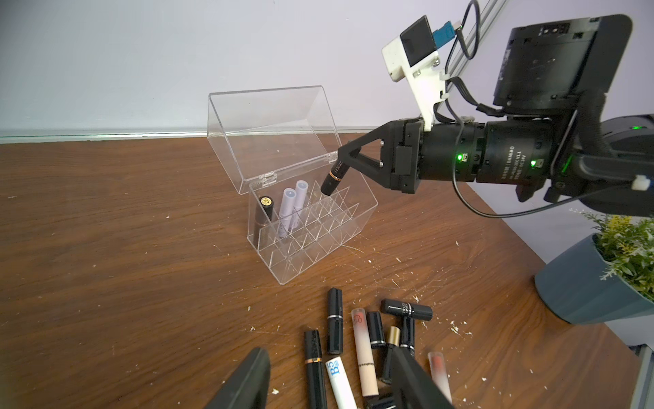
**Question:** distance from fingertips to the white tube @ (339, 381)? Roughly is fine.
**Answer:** ~0.19 metres

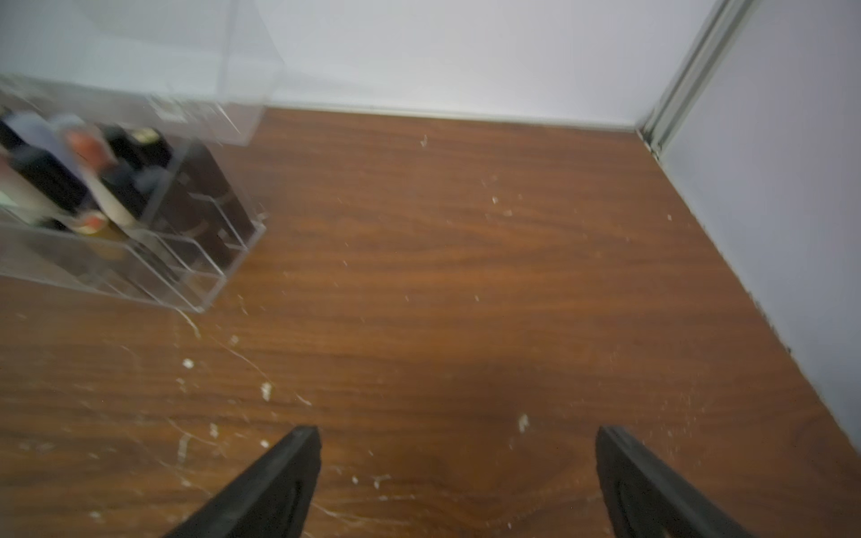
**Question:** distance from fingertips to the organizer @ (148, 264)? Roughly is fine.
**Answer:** ~0.24 metres

